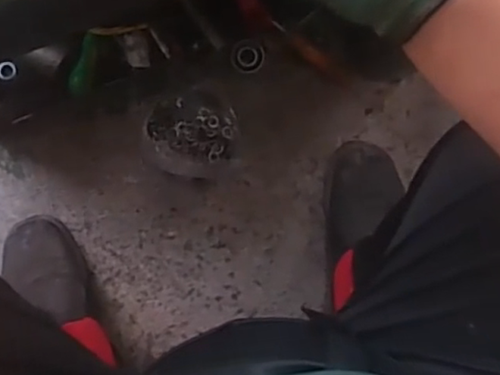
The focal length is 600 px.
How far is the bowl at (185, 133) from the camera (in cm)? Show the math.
Endpoints: (142, 133), (239, 133)
Physical span ≈ 13.0 cm
Apparent span = 239 − 142 = 97 px
Distance = focal length × physical span ÷ apparent span = 600 × 13.0 ÷ 97 = 80.4 cm
